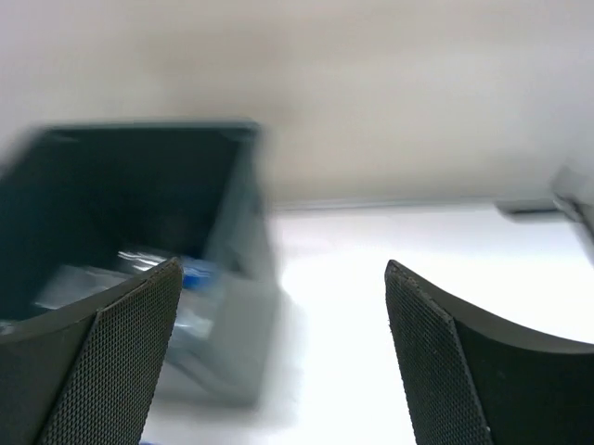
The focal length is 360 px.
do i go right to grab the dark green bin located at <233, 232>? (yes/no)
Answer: No.
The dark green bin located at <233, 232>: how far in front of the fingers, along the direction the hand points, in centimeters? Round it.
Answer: 12 cm ahead.
